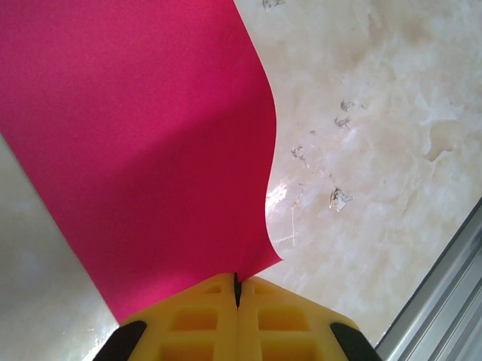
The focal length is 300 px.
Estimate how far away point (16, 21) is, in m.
0.105
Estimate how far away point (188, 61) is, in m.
0.133
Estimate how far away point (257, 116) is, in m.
0.150
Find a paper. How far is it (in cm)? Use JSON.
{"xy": [138, 122], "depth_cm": 12.4}
